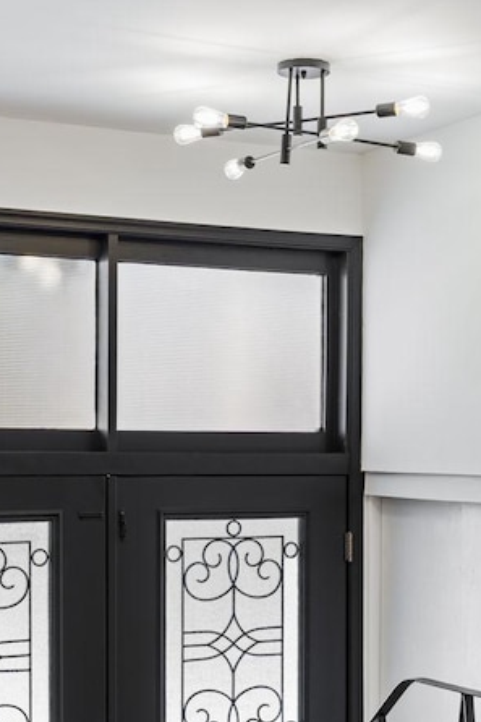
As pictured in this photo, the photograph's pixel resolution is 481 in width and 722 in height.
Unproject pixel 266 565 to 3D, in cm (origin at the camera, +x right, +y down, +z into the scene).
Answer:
(9, 71, 516)

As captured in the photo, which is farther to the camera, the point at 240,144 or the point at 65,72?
the point at 240,144

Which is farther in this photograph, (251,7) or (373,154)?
(373,154)

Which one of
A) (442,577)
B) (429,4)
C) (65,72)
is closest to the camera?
(429,4)

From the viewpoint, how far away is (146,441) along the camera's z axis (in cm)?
502

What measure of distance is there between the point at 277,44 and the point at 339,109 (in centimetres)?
71

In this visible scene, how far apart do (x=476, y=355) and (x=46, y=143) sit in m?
1.51

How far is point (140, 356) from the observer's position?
16.5 feet

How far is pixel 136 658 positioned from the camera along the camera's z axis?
4.89 m

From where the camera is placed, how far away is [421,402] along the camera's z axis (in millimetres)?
4954

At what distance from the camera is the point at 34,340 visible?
492 cm

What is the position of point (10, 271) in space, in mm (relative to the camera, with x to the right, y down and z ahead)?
(-738, -284, 4887)

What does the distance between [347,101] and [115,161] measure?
2.79ft

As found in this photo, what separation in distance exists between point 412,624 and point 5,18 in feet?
8.26

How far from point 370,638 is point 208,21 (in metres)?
2.46

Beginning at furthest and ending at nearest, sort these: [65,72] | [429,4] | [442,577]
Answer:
1. [442,577]
2. [65,72]
3. [429,4]

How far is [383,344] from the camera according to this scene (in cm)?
520

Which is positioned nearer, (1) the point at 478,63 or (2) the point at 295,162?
(1) the point at 478,63

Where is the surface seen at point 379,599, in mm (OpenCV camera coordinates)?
(503, 861, 5315)

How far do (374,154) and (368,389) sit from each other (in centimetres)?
81

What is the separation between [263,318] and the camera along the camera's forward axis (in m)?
5.26

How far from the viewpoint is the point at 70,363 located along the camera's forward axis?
4.96m

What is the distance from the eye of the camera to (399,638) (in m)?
5.21
